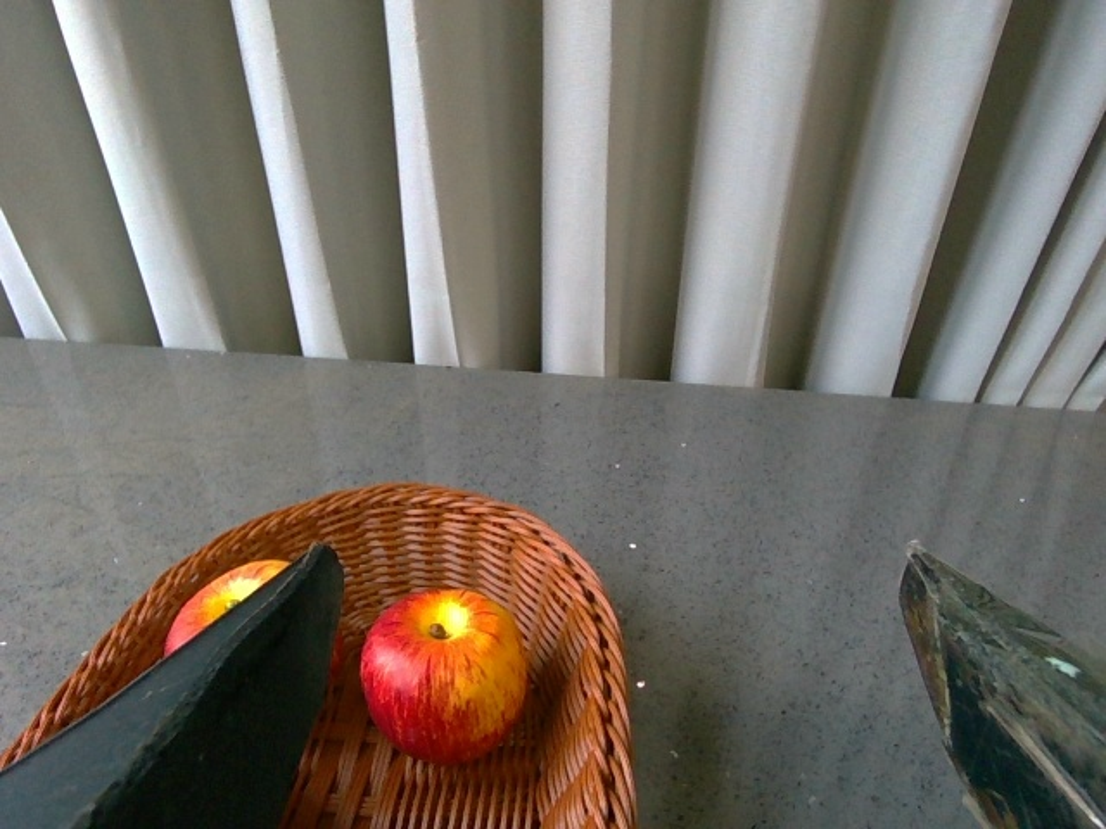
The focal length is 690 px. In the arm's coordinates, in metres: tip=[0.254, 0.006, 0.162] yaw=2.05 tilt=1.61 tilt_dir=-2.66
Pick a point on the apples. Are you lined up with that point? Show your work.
Apples: pixel (444, 676)
Where the gripper would land if lowered vertically: below the picture
Offset right in the picture ≈ -0.047 m
Offset up in the picture ≈ 0.121 m
Picture right, in the arm's axes = (cos(yaw), sin(yaw)) = (cos(2.05), sin(2.05)) = (-0.461, 0.887)
Picture up, in the arm's axes = (-sin(yaw), cos(yaw)) = (-0.887, -0.461)
Move = offset right × picture right + offset up × picture up = -0.047 × (-0.461, 0.887) + 0.121 × (-0.887, -0.461) = (-0.086, -0.097) m
New position = tip + move = (0.254, 0.006) + (-0.086, -0.097) = (0.168, -0.091) m
Distance to move = √((-0.086)² + (-0.097)²) = 0.130 m
Lined up (within 0.02 m)? 0.130 ≥ 0.02, so no
